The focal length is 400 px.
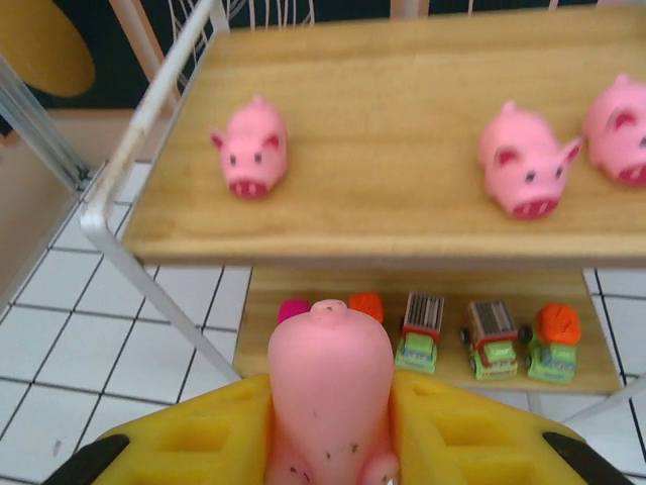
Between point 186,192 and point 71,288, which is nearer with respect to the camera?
point 186,192

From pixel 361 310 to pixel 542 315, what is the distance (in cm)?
13.1

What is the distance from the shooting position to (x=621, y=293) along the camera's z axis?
0.493 metres

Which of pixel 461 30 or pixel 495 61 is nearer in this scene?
pixel 495 61

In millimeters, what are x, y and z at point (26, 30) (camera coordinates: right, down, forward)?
(-409, -298, 546)

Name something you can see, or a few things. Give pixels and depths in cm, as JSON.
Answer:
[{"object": "shelf", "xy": [404, 217], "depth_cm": 17.3}]

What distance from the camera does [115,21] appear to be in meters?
0.517

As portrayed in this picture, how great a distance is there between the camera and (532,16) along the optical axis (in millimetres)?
261

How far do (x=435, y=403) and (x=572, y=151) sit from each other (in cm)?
12.7

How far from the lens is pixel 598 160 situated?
0.573 ft

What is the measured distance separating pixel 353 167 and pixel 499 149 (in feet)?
0.216

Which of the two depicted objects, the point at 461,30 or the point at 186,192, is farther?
the point at 461,30

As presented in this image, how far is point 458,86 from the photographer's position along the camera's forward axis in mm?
225

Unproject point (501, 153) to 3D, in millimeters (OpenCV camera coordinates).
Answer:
(72, -38, 160)

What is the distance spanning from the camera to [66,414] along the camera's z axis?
47.3cm

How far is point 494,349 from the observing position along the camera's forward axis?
278 mm

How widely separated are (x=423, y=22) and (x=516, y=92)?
94 mm

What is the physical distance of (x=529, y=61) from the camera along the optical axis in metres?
0.232
